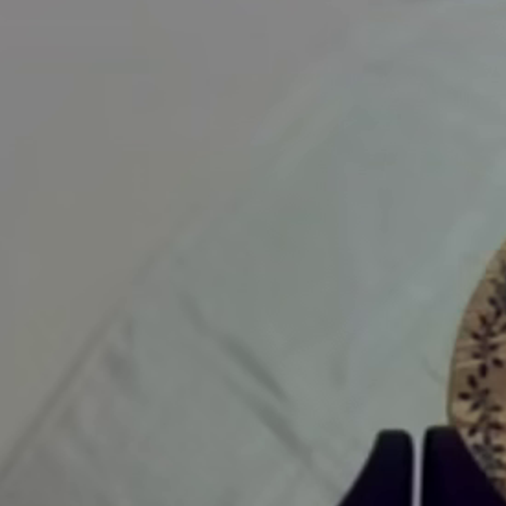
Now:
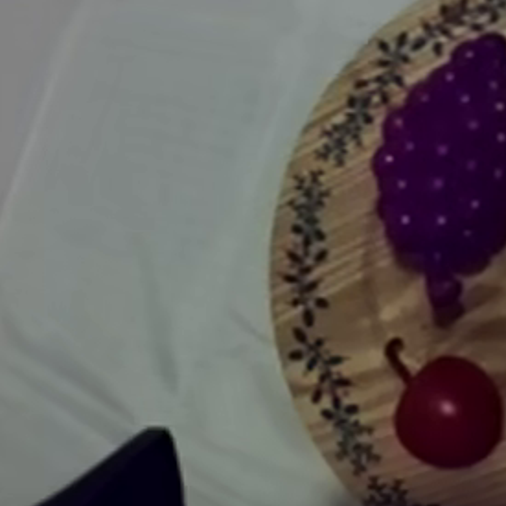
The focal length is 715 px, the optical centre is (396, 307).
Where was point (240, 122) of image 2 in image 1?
[461, 205]
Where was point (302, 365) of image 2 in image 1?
[467, 405]
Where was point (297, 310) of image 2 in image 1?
[475, 362]
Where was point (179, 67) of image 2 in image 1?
[418, 143]
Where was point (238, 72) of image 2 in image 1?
[469, 166]
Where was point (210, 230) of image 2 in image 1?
[414, 281]
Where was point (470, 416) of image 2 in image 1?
out of view
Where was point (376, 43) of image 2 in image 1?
out of view
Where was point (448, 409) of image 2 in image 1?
out of view
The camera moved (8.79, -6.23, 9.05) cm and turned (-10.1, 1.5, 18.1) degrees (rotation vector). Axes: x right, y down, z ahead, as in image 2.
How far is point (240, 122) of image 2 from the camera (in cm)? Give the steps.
In image 1: (461, 205)
Lens distortion: too large to triangulate
Depth by eye ≈ 40.8 cm
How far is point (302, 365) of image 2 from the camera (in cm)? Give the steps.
In image 1: (467, 405)
Lens distortion: small
Without the rotation = (467, 405) rotated by (10.1, -1.5, -18.1) degrees = (455, 257)
Disparity in x = 455 − 302 = 153 px
Pixels from centre = 455 − 396 = 59 px
Depth = (focal length × move right − pixels from centre × move ahead) / disparity = (715 × 8.79 − 59 × 9.05) / 153 = (6284.85 − 533.95) / 153 = 5750.9 / 153 = 37.6 cm
